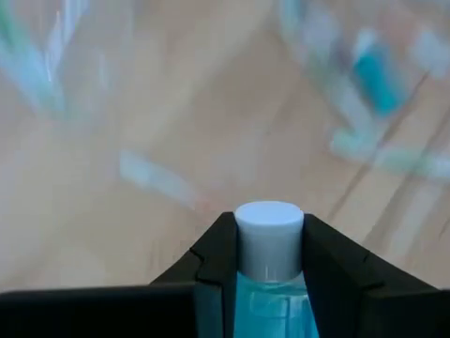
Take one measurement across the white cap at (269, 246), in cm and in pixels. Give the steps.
Physical span ≈ 2.4 cm
Edge pixels: (269, 201), (269, 281)
Span in pixels = 281 − 201 = 80 px
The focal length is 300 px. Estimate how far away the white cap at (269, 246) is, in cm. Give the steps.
Distance = focal length × physical span ÷ span in pixels = 300 × 2.4 ÷ 80 = 9.0 cm
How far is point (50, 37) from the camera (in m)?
0.29
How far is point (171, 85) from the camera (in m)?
0.31
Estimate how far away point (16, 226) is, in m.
0.27
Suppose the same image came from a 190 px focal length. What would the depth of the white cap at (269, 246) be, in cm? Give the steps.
Distance = focal length × physical span ÷ span in pixels = 190 × 2.4 ÷ 80 = 5.7 cm
